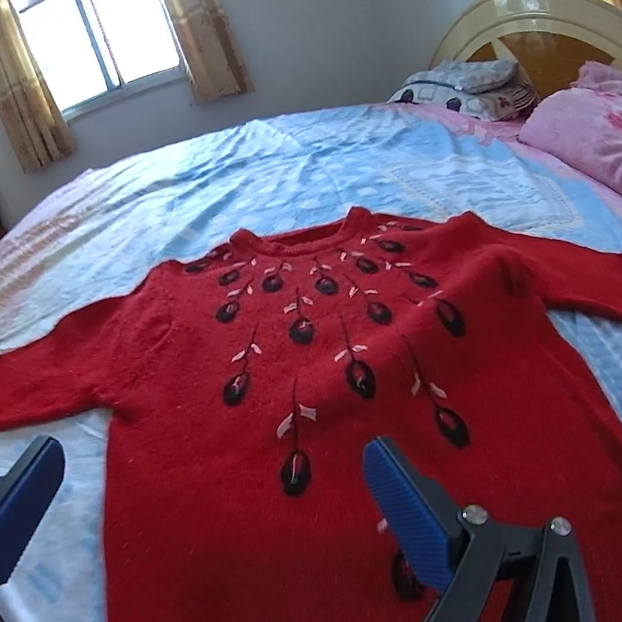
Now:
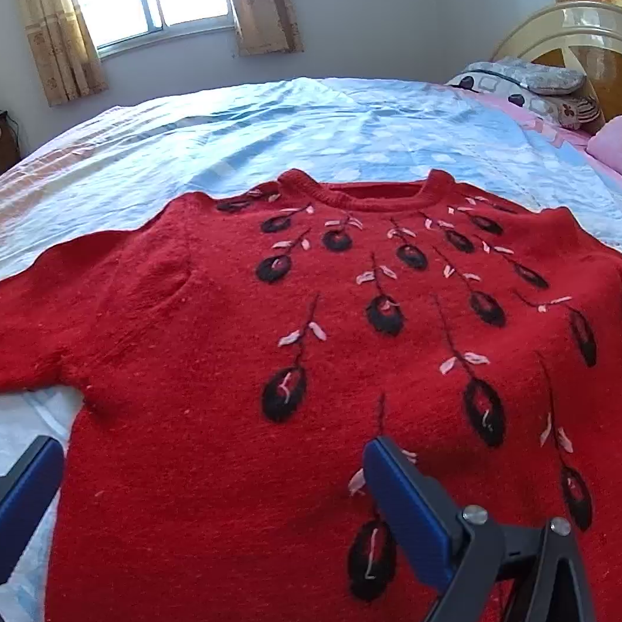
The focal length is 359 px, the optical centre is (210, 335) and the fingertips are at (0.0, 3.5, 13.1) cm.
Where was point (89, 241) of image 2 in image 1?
[95, 307]
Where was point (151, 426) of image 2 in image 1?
[158, 418]
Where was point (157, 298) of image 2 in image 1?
[151, 342]
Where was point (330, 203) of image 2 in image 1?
[269, 253]
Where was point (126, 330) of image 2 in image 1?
[134, 366]
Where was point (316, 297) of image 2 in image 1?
[256, 327]
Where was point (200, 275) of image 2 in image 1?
[178, 323]
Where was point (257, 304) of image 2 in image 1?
[217, 337]
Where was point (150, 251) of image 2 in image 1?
[141, 310]
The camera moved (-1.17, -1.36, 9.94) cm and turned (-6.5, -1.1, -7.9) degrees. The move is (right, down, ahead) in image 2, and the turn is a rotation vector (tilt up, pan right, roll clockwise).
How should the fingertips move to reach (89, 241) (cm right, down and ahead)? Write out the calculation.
In image 1: (95, 307)
Lens distortion: too large to triangulate
Depth ≈ 27.2 cm
Right of the camera ≈ -9.8 cm
Down from the camera ≈ -7.7 cm
Offset = (right, down, depth) − fingertips = (-9.8, -7.7, 27.2) − (0.0, 3.5, 13.1) = (-9.8, -11.2, 14.1) cm
Is that point where the fingertips would close? no
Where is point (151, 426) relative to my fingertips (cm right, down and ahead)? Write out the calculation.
In image 1: (158, 418)
Lens distortion: small
Corrected for the turn = (158, 418) rotated by (6.5, 1.1, 7.9) degrees = (158, 369)
Disparity in y = 369 − 426 = -57 px
Pixels from centre = 369 − 335 = 34 px
Depth = (focal length × move down − pixels from centre × move ahead) / disparity = (359 × (-1.36) − 34 × 9.94) / (-57) = (-488.24 − 337.96) / (-57) = -826.2 / (-57) = 14.5 cm
Right of the camera = (x − centre x) × depth / focal length = (151 − 210) × 14.5 / 359 = -2.4 cm
Down from the camera = (y − centre y) × depth / focal length = (426 − 335) × 14.5 / 359 = 3.7 cm
Offset = (right, down, depth) − fingertips = (-2.4, 3.7, 14.5) − (0.0, 3.5, 13.1) = (-2.4, 0.2, 1.4) cm
Is that point where the fingertips would close? maybe
